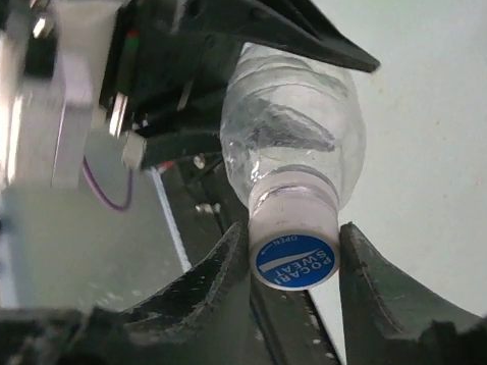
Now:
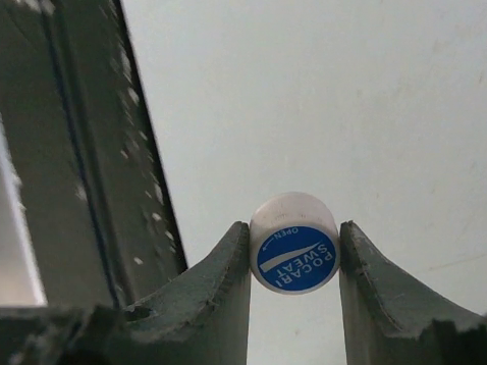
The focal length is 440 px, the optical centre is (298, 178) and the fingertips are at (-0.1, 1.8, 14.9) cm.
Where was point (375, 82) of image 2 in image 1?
[455, 183]
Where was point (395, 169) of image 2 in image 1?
out of view
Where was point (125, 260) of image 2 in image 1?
out of view
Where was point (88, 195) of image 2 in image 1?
[264, 336]
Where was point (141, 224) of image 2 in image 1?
[306, 351]
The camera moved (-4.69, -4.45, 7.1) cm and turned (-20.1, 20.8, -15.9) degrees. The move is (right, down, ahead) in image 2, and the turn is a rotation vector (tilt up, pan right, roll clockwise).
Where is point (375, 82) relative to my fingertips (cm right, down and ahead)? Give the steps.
Match in image 1: (455, 183)
Lens distortion: small
Corrected for the turn = (455, 183) rotated by (20.1, -20.8, 15.9) degrees = (307, 49)
Shift in x = 307 - 375 = -68 px
Pixels from centre = 307 - 298 = 9 px
Depth = (focal length · move right - pixels from centre · move ahead) / shift = (440 · (-4.69) - 9 · 7.1) / (-68) = (-2063.6 - 63.9) / (-68) = -2127.5 / (-68) = 31.3 cm
Right of the camera = (x - centre x) · depth / focal length = (375 - 298) · 31.3 / 440 = 5.5 cm
Down from the camera = (y - centre y) · depth / focal length = (82 - 178) · 31.3 / 440 = -6.8 cm
Offset = (right, down, depth) - fingertips = (5.5, -6.8, 31.3) - (-0.1, 1.8, 14.9) = (5.6, -8.6, 16.4) cm
If I closed now, would that point be between the fingertips? no
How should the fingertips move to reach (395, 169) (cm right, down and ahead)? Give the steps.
Match in image 1: out of view, so can't triangulate
Depth ≈ 31.6 cm
Right of the camera = (x - centre x) · depth / focal length = (395 - 298) · 31.6 / 440 = 7.0 cm
Down from the camera = (y - centre y) · depth / focal length = (169 - 178) · 31.6 / 440 = -0.6 cm
Offset = (right, down, depth) - fingertips = (7.0, -0.6, 31.6) - (-0.1, 1.8, 14.9) = (7.1, -2.4, 16.7) cm
If I closed now, would that point be between the fingertips? no
